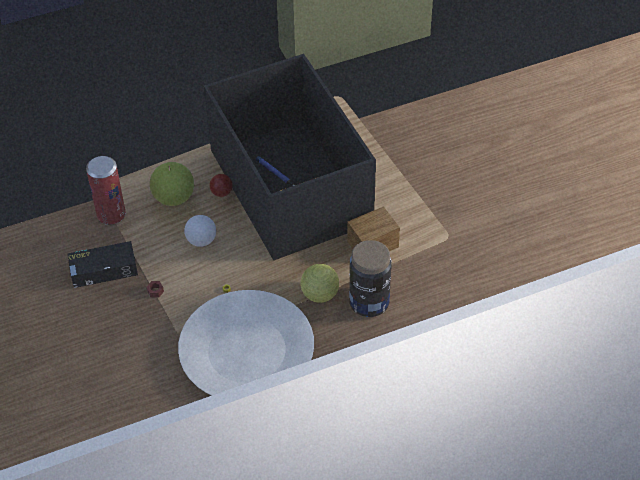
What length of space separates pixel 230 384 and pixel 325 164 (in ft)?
1.706

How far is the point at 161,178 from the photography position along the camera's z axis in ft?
7.391

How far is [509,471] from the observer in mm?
2205

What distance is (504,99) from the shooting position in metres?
2.475

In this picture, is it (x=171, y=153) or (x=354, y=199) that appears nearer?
(x=354, y=199)

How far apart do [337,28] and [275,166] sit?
3.977 ft

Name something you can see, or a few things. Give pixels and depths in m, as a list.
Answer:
- block (374, 229): 2.190 m
- jar (370, 278): 2.048 m

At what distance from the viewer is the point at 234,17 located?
12.189 feet

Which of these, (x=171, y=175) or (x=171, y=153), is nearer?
(x=171, y=175)

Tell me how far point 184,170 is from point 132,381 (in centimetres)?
42.1

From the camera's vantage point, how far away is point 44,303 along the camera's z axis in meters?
2.165

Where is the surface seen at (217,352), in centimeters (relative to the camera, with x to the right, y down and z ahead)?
(-17.2, 18.9, 208.9)

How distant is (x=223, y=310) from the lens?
2.135m

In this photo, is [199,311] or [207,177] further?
[207,177]

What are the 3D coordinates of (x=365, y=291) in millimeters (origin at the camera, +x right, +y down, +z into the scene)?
(76, 86, 2077)

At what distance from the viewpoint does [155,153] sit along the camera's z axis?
3.362 meters

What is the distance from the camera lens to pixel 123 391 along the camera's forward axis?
6.719 feet

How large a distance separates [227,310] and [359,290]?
0.767 feet
